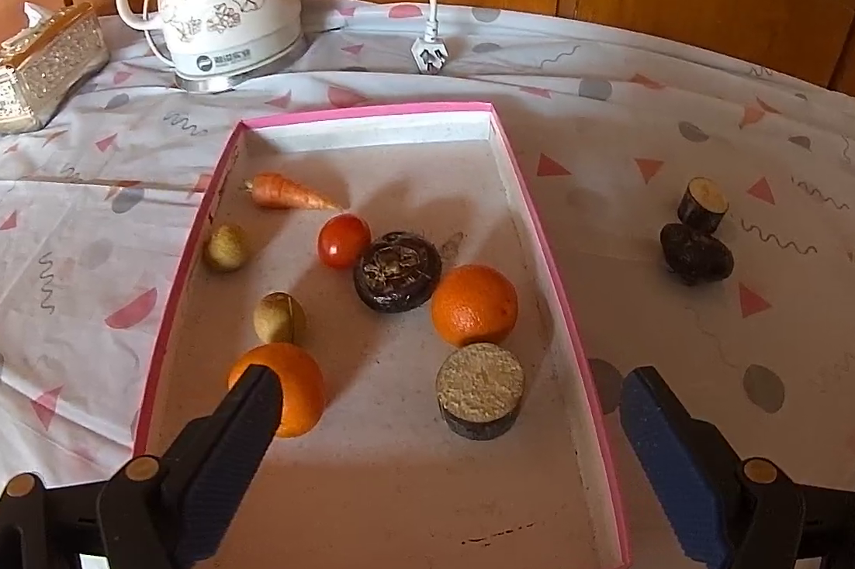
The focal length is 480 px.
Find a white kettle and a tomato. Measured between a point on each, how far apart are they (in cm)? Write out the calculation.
White kettle: at (222, 8), depth ≈ 36.1 cm
Tomato: at (344, 241), depth ≈ 24.0 cm
Gap in the image plane ≈ 25.9 cm
Depth gap = 36.1 - 24.0 = 12.1 cm
Straight-line distance = √(gap in the image plane² + depth gap²) = √(25.9² + 12.1²) = 28.6 cm
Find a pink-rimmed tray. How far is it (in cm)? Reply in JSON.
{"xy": [536, 233], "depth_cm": 24.1}
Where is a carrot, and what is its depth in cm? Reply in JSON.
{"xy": [292, 194], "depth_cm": 27.9}
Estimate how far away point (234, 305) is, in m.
0.234
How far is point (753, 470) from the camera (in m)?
0.066
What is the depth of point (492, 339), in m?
0.204
